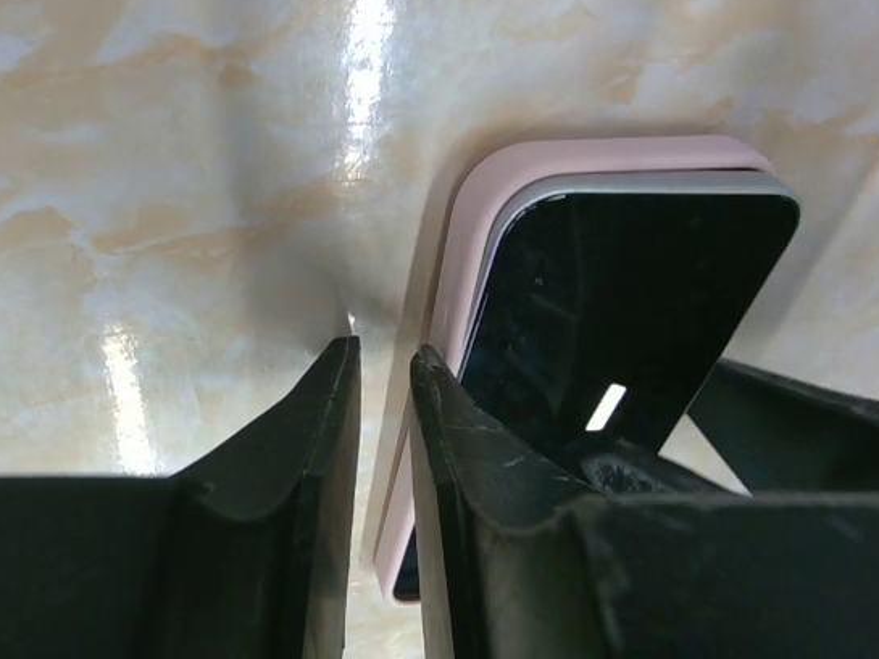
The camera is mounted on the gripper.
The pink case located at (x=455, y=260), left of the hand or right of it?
right
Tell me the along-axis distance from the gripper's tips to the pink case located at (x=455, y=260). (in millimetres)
9
